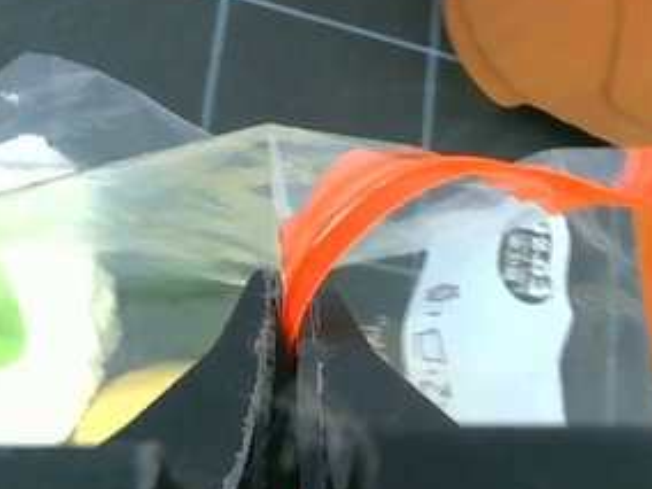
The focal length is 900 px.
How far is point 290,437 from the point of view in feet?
0.30

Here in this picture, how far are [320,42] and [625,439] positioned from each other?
0.38 meters

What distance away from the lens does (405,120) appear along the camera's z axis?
1.359ft

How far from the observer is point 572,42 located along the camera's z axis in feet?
1.17

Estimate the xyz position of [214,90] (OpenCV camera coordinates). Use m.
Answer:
(-0.048, -0.066, 0.381)

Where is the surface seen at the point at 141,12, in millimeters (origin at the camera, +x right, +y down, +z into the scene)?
(-78, -98, 374)

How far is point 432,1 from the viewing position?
433mm

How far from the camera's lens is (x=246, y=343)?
11.3 centimetres

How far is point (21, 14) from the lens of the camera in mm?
355

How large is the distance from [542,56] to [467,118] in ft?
0.20

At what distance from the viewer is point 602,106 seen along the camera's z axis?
15.21 inches

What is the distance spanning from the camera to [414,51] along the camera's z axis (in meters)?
0.42

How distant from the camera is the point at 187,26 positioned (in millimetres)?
381

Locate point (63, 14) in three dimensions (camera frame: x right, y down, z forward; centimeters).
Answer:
(-10.7, -9.4, 36.1)
